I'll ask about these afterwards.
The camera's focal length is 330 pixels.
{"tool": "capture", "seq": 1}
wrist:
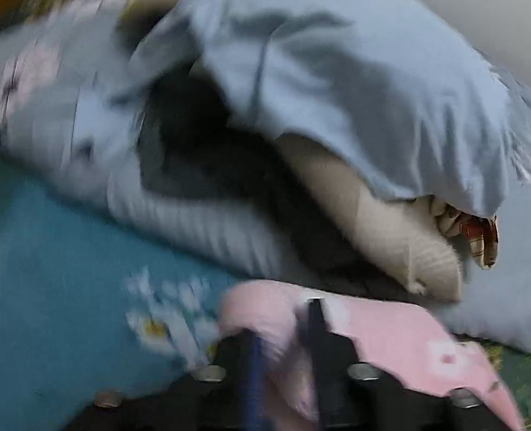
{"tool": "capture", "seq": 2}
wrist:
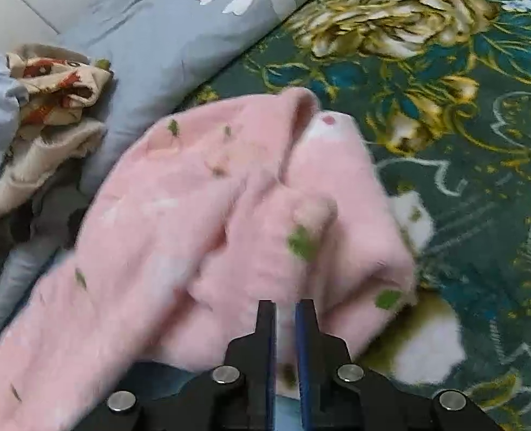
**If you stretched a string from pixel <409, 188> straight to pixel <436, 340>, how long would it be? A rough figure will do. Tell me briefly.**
103 mm or so.

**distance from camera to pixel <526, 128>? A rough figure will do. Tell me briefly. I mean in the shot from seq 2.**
Depth: 183 mm.

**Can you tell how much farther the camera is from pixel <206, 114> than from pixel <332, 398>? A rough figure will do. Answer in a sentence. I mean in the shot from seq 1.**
That's about 257 mm.

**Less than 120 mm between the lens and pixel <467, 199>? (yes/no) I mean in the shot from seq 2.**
no

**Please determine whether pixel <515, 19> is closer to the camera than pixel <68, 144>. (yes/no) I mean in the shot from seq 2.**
yes

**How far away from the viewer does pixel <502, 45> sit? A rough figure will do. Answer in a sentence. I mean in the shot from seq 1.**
It's 980 mm away.

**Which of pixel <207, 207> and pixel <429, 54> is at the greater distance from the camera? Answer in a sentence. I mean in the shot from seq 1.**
Pixel <207, 207> is farther.

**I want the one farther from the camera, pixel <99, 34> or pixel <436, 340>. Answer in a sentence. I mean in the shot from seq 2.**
Pixel <99, 34> lies farther out.

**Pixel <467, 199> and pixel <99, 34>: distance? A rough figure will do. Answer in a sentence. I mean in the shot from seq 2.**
It comes to 842 mm.

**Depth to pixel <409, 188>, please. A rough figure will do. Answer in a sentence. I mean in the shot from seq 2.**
Its depth is about 214 mm.

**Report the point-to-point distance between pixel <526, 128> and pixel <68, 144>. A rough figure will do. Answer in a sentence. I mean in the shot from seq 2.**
It comes to 449 mm.

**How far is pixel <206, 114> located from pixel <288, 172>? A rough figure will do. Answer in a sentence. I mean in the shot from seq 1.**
My estimate is 107 mm.

